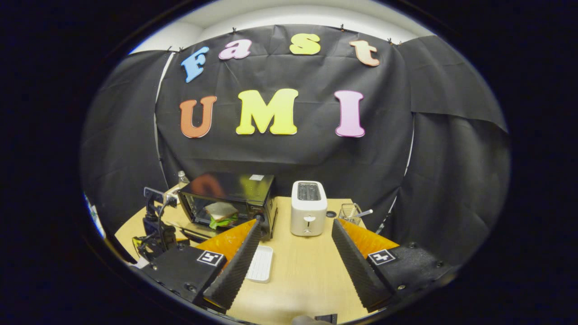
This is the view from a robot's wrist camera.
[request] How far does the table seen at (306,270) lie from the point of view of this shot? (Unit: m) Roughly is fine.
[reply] roughly 0.32 m
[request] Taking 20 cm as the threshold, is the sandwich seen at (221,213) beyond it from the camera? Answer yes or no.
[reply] yes
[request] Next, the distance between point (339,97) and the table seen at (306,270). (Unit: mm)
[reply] roughly 899 mm
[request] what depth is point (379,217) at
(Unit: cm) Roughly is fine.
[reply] roughly 85 cm
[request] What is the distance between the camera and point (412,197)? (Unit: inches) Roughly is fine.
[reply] roughly 25 in
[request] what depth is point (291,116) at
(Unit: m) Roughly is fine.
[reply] roughly 0.76 m
